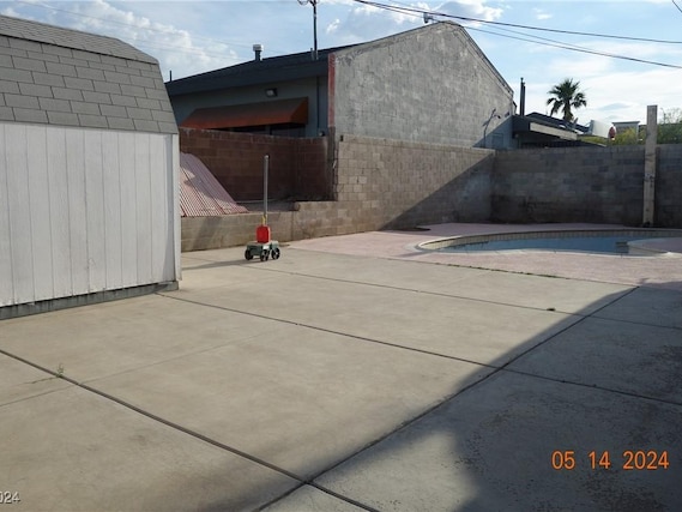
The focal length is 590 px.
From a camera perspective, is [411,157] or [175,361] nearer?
[175,361]

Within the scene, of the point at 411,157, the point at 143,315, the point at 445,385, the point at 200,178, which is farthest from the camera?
the point at 411,157

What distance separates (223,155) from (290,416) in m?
11.1

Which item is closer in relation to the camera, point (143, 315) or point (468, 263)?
point (143, 315)

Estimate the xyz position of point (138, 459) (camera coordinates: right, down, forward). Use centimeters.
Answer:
(-103, 104, 298)

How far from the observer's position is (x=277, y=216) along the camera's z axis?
13128 mm

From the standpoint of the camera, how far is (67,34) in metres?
6.67

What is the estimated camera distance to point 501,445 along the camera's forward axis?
3194 millimetres

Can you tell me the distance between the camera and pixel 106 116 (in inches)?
255

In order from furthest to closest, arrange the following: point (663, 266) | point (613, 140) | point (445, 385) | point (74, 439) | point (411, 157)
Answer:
point (613, 140)
point (411, 157)
point (663, 266)
point (445, 385)
point (74, 439)

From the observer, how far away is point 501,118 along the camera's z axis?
29.2 meters

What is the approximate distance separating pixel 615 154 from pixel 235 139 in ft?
40.9

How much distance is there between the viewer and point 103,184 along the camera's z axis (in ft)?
21.2

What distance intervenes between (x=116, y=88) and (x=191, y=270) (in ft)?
10.5

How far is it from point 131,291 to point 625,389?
17.4 ft

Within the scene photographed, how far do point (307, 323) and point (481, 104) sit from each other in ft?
78.3

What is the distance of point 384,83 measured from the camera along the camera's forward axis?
71.6 ft

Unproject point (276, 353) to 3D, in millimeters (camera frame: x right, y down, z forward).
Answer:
(-532, 798, 4823)

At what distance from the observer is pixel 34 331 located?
17.6ft

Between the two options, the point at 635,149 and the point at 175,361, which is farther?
the point at 635,149

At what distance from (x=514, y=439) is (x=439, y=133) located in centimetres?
2276

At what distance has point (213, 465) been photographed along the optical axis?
2.93 meters

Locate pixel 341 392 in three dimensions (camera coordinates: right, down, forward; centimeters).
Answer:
(0, 92, 396)
